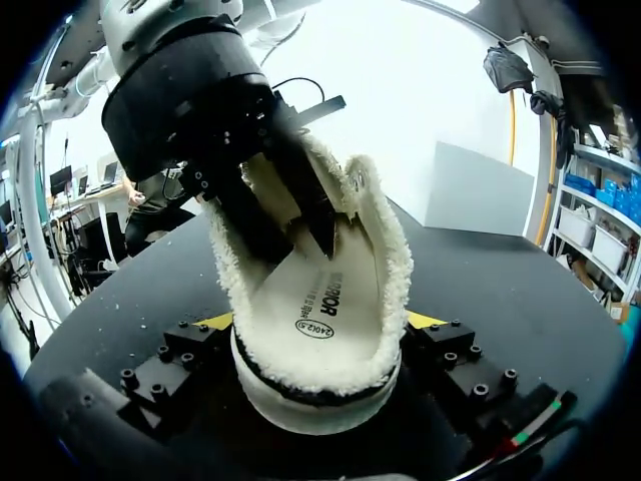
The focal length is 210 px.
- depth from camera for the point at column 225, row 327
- Around 7.9 centimetres.
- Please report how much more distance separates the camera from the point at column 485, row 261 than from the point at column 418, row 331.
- Roughly 13.5 centimetres.
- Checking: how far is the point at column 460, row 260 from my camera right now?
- It's 21.2 centimetres away.
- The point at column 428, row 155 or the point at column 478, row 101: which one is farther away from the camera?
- The point at column 478, row 101 is the more distant one.
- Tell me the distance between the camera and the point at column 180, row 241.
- Approximately 22.7 centimetres.
